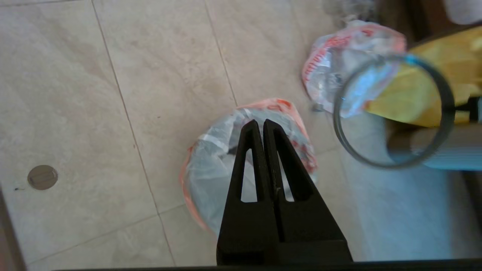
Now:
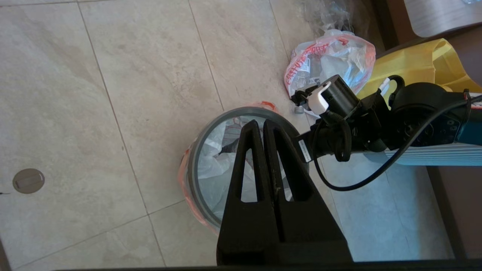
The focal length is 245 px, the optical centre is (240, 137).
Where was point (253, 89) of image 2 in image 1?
[269, 86]
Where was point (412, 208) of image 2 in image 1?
[443, 215]
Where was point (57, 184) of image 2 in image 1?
[69, 182]
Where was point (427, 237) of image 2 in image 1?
[461, 248]
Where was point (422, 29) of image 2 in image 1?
[460, 15]
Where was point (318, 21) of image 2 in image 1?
[340, 12]
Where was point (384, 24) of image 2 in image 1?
[414, 14]
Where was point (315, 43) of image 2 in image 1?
[336, 35]
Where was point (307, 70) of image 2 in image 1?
[327, 65]
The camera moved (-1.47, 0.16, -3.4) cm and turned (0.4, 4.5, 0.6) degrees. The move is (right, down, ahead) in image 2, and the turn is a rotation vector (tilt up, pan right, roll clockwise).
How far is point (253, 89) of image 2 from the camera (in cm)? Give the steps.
Same point in image 1: (269, 86)
Lens distortion: small
Corrected for the turn = (269, 86) rotated by (-0.4, -4.5, -0.6) degrees = (249, 88)
Disparity in x = 249 - 253 = -4 px, too small to triangulate
Estimated depth ≈ 82.4 cm
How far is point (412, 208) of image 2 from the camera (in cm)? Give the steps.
Same point in image 1: (443, 215)
Lens distortion: small
Corrected for the turn = (443, 215) rotated by (-0.4, -4.5, -0.6) degrees = (414, 210)
Disparity in x = 414 - 412 = 2 px, too small to triangulate
Estimated depth ≈ 107.1 cm
